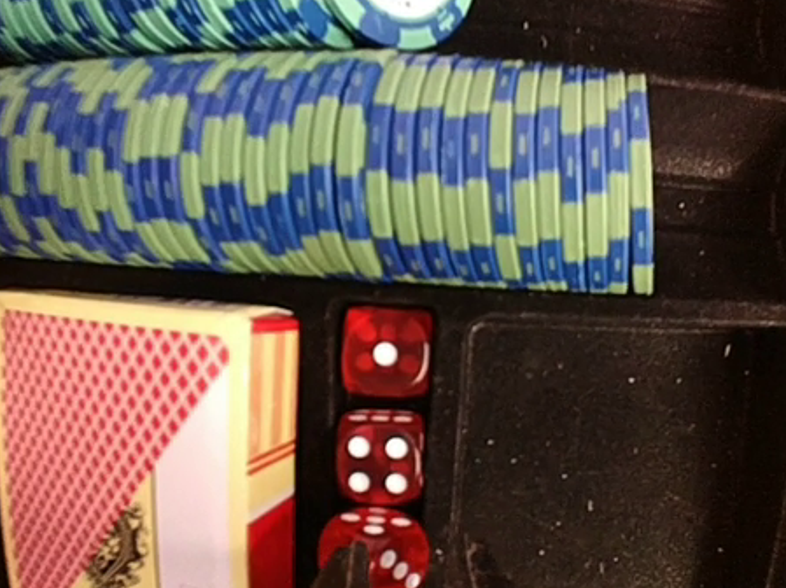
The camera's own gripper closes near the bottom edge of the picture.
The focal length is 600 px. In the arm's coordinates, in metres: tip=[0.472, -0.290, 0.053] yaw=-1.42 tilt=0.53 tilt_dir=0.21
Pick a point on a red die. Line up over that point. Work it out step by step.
Red die: pixel (398, 545)
Spot straight below the gripper: (413, 535)
Error right in the image ≈ -0.003 m
Error up in the image ≈ 0.000 m
Image right, in the arm's axes = (cos(yaw), sin(yaw)) = (cos(-1.42), sin(-1.42)) = (0.150, -0.989)
Image up, in the arm's axes = (-sin(yaw), cos(yaw)) = (0.989, 0.150)
Move = error right × image right + error up × image up = -0.003 × (0.150, -0.989) + 0.000 × (0.989, 0.150) = (0.000, 0.003) m
New position = tip + move = (0.472, -0.290) + (0.000, 0.003) = (0.472, -0.287) m
Length of the move = √(0.000² + 0.003²) = 0.003 m
Lined up before moving (within 0.02 m)? 0.003 < 0.02, so yes
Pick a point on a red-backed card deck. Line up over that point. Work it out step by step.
Red-backed card deck: pixel (144, 412)
Spot straight below the gripper: (413, 535)
Error right in the image ≈ -0.045 m
Error up in the image ≈ 0.027 m
Image right, in the arm's axes = (cos(yaw), sin(yaw)) = (cos(-1.42), sin(-1.42)) = (0.150, -0.989)
Image up, in the arm's axes = (-sin(yaw), cos(yaw)) = (0.989, 0.150)
Move = error right × image right + error up × image up = -0.045 × (0.150, -0.989) + 0.027 × (0.989, 0.150) = (0.020, 0.049) m
New position = tip + move = (0.472, -0.290) + (0.020, 0.049) = (0.492, -0.241) m
Length of the move = √(0.020² + 0.049²) = 0.053 m
Lined up before moving (within 0.02 m)? 0.053 ≥ 0.02, so no
